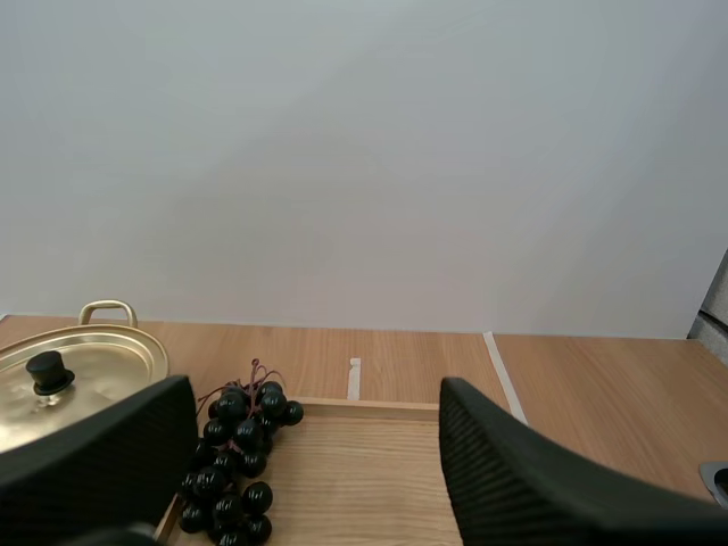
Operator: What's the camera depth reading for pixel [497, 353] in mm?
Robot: I'd estimate 521 millimetres.
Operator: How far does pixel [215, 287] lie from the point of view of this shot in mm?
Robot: Somewhere near 531 millimetres.
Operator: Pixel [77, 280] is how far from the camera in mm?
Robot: Roughly 530 millimetres from the viewpoint.
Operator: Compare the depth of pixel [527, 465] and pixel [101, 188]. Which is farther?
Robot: Pixel [101, 188].
